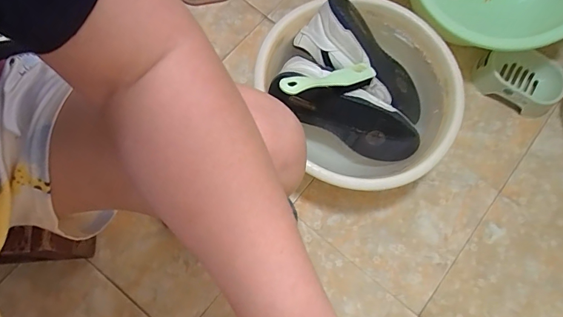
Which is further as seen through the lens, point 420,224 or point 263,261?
point 420,224

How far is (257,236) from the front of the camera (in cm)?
20.8

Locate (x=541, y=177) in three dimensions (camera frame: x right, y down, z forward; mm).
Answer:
(496, 38, 752)

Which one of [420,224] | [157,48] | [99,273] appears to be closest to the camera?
[157,48]

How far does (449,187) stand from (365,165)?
0.174 m

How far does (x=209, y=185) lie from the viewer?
8.10 inches

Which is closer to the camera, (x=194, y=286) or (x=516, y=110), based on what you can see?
(x=194, y=286)

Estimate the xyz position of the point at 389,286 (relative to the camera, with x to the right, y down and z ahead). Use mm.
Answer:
(191, 227, 682)

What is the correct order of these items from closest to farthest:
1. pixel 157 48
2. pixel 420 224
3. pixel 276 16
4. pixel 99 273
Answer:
pixel 157 48 < pixel 99 273 < pixel 420 224 < pixel 276 16

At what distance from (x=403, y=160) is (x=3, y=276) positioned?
71.5 cm

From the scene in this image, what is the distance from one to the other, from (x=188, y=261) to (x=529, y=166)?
66.9 cm

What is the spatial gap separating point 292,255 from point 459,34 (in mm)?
603

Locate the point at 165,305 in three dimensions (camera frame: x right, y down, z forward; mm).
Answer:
(-198, 251, 644)

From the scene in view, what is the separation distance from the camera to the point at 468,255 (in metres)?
0.706

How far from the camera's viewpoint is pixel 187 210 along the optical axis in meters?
0.210

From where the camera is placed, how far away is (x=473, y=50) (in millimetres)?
813

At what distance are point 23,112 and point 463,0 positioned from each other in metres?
0.824

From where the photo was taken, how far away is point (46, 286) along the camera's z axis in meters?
0.632

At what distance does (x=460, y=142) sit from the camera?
0.767 m

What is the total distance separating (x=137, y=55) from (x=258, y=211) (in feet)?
0.338

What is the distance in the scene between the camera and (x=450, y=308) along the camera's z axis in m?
0.677

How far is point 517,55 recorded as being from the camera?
746 mm

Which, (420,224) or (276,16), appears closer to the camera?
(420,224)
